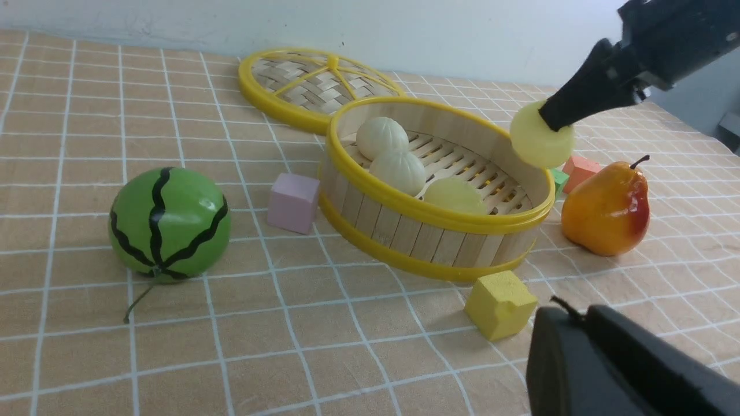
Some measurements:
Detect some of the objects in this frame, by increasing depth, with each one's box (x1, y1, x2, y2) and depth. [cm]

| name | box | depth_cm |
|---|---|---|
| green striped watermelon toy | [108, 167, 231, 324] | 31.9 |
| yellow cube | [464, 271, 538, 341] | 38.0 |
| yellow bamboo steamer basket | [319, 96, 555, 282] | 41.7 |
| purple cube | [267, 173, 320, 235] | 42.1 |
| white ball | [369, 150, 426, 196] | 44.9 |
| orange pear toy | [561, 155, 650, 257] | 48.9 |
| white ball | [356, 117, 409, 161] | 49.4 |
| green cube | [550, 168, 569, 198] | 58.9 |
| red cube | [563, 155, 601, 194] | 60.3 |
| yellow woven steamer lid | [239, 49, 405, 135] | 61.4 |

